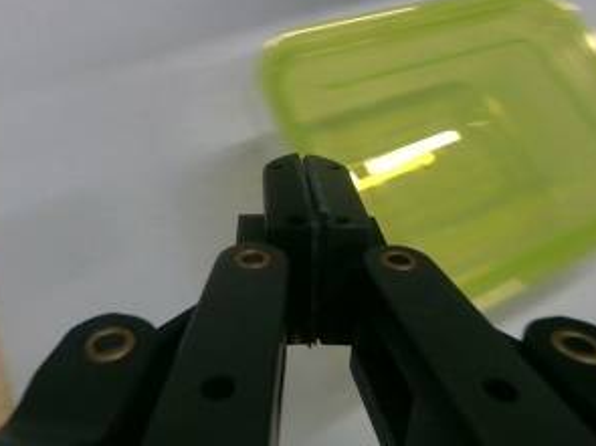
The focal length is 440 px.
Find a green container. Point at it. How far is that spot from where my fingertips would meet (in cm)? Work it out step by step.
Where the fingertips would meet: at (290, 185), depth ~ 10.8 cm
Green container: at (461, 93), depth ~ 23.0 cm
Ahead = object depth - fingertip depth = 23.0 - 10.8 = 12.2 cm
Right of the fingertips ~ 9.6 cm
Down from the fingertips ~ -5.3 cm
Distance = sqrt(ahead**2 + right**2 + down**2) = sqrt(12.2**2 + 9.6**2 + (-5.3)**2) = 16.4 cm
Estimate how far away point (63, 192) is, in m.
0.167
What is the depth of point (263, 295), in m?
0.068
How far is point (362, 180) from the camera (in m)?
0.199
